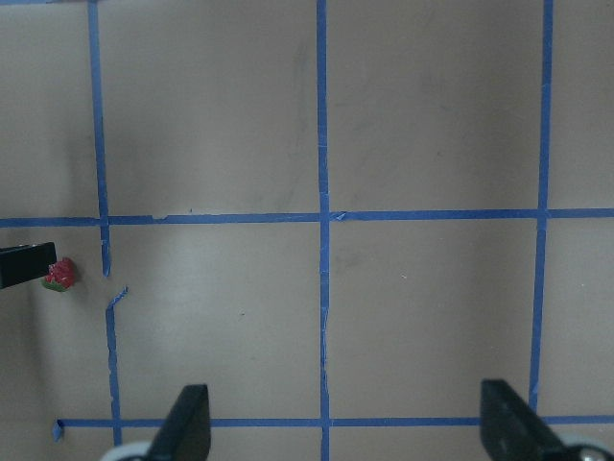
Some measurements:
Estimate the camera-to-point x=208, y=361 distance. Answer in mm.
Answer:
505 millimetres.
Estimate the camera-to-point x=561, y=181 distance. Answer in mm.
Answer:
475 millimetres.
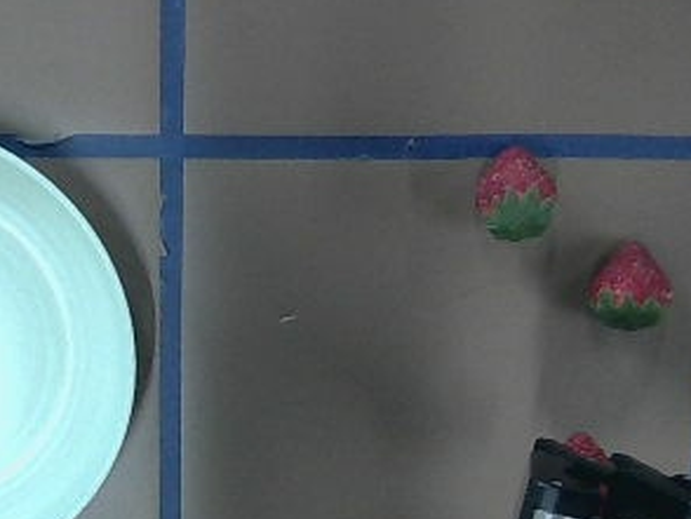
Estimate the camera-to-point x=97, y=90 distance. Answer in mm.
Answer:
445 millimetres.
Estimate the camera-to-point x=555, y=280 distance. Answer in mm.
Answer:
485 millimetres.
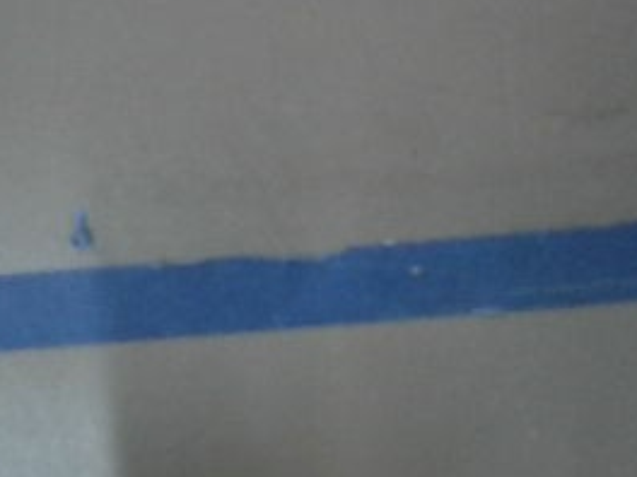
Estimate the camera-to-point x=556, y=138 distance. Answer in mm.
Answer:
141 millimetres.
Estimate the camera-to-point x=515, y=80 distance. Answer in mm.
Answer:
140 millimetres.
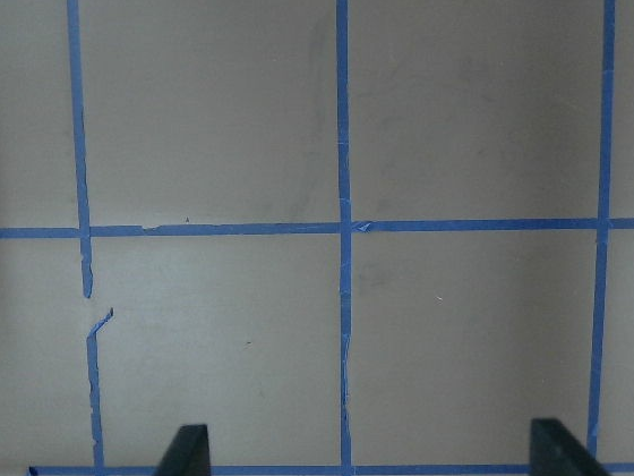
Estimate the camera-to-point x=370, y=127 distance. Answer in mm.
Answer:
474 millimetres.
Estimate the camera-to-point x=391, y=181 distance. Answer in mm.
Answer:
478 millimetres.
